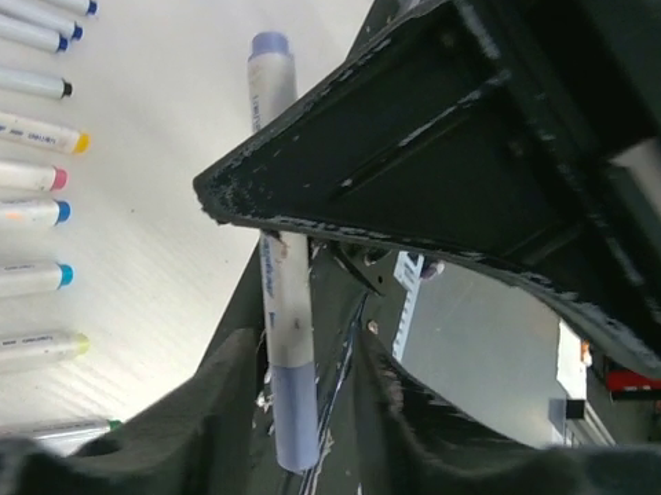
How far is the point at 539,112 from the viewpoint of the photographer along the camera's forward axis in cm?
11.6

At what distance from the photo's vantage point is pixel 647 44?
0.10 m

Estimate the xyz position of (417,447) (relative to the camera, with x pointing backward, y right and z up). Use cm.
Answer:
(-6.9, 1.1, -2.6)

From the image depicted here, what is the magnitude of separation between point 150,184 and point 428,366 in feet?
0.99

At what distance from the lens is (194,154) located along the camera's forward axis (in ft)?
1.08

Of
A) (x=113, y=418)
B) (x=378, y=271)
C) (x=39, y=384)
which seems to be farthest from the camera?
(x=378, y=271)

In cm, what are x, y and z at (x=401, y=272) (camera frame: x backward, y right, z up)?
(-47.9, 6.2, -2.3)

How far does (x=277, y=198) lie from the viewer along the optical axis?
139 millimetres

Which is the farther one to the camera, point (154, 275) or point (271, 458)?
point (271, 458)

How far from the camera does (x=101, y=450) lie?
68 mm

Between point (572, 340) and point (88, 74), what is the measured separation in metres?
0.71

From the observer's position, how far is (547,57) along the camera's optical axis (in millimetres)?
117

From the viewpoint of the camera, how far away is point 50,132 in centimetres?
25.2

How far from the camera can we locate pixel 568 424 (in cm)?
69.0

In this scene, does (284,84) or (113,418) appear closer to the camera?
(284,84)

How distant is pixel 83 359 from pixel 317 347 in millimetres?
167

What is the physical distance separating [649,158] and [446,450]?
7.5 cm

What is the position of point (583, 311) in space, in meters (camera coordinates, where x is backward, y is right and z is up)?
(-0.122, 0.057, -0.014)

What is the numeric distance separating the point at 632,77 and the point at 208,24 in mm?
315

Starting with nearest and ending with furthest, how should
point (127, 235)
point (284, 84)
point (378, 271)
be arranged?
point (284, 84), point (127, 235), point (378, 271)

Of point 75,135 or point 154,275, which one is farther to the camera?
point 154,275

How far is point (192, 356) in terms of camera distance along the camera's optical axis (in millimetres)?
297
